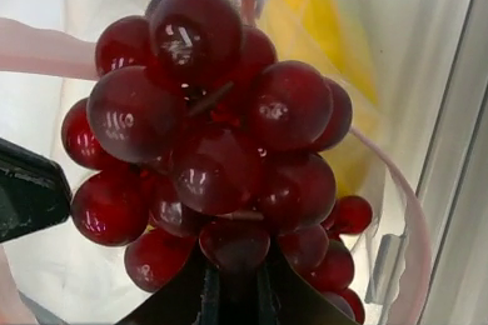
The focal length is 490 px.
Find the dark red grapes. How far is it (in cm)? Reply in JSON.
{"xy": [214, 149], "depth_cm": 10.6}
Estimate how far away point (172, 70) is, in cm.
10.5
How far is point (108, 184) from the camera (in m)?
0.123
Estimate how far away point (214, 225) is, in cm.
11.5
